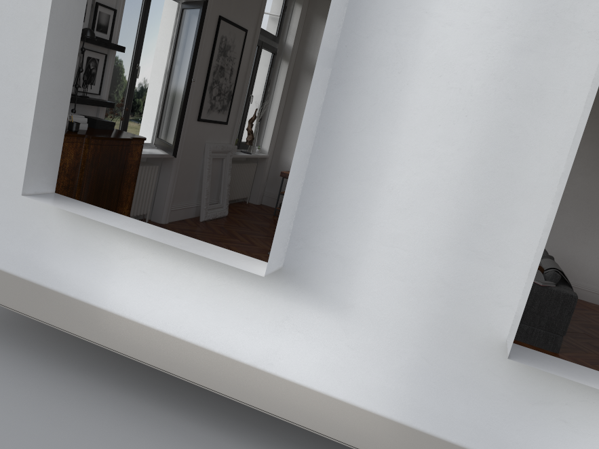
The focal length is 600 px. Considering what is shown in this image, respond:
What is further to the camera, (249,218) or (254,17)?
(249,218)

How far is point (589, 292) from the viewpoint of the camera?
938 cm

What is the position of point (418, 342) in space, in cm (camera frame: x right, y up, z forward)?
(65, -65, 330)

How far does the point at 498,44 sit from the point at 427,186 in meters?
0.79

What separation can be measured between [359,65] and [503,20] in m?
0.74

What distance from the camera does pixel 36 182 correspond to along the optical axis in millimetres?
3740

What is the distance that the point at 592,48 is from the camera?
9.52 feet

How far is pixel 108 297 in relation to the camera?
12.7 feet

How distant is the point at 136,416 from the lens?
3.93 metres

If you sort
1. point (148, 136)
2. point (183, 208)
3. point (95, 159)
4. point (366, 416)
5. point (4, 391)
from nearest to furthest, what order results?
point (366, 416)
point (4, 391)
point (95, 159)
point (148, 136)
point (183, 208)

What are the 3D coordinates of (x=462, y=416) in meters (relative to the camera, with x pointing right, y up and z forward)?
(0.88, -1.04, 3.27)

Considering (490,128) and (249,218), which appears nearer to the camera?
(490,128)

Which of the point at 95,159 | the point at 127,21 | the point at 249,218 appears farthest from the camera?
the point at 249,218

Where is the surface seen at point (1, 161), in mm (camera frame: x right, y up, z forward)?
(-2011, 424, 4029)

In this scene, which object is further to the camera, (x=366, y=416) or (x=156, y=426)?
(x=156, y=426)

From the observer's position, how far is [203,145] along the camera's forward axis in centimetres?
804

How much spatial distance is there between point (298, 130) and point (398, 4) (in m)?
7.41

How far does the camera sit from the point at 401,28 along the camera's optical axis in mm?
3157

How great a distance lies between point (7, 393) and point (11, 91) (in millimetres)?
1967

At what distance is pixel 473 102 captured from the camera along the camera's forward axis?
122 inches

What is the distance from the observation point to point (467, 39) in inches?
121

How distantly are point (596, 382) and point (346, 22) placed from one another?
220 cm

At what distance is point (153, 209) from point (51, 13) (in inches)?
167
